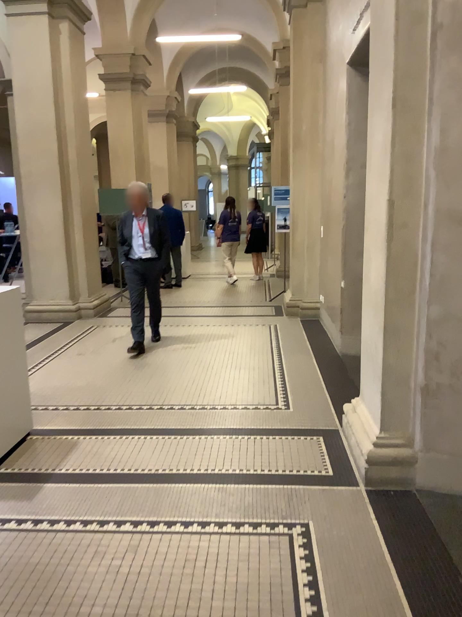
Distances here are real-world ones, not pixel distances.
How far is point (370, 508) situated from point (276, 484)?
498 millimetres

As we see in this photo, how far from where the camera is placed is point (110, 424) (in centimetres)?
354

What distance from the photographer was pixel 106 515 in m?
2.47

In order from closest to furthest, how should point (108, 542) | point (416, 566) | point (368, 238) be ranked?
point (416, 566), point (108, 542), point (368, 238)

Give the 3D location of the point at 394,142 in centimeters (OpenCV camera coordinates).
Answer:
(79, -76, 246)

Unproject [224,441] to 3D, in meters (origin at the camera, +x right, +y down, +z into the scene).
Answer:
(-0.04, 0.88, 3.26)

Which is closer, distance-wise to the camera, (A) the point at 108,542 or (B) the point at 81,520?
(A) the point at 108,542

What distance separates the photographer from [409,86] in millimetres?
2430

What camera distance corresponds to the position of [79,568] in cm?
212

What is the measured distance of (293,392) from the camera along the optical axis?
4070 mm

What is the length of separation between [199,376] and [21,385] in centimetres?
170

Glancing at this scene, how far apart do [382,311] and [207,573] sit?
147cm

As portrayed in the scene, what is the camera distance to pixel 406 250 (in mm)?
2559

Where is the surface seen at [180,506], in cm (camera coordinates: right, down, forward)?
(-25, 102, 256)

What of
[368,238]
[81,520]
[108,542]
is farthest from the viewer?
[368,238]

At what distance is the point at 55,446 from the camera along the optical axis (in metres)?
3.20

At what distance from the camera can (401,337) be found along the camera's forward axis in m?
2.63

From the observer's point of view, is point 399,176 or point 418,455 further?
point 418,455

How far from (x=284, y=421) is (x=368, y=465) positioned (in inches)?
34.7

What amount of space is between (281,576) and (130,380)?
105 inches

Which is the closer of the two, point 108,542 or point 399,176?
point 108,542

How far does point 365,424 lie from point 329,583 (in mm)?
1097

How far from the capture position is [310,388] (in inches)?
164
